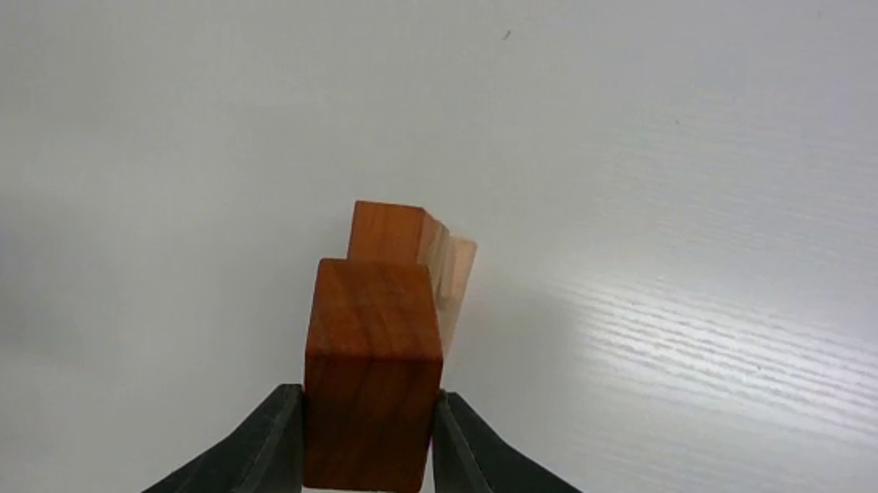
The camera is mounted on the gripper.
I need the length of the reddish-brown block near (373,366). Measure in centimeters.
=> 5.7
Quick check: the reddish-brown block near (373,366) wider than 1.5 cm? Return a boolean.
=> true
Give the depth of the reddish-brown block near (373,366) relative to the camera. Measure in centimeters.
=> 13.6
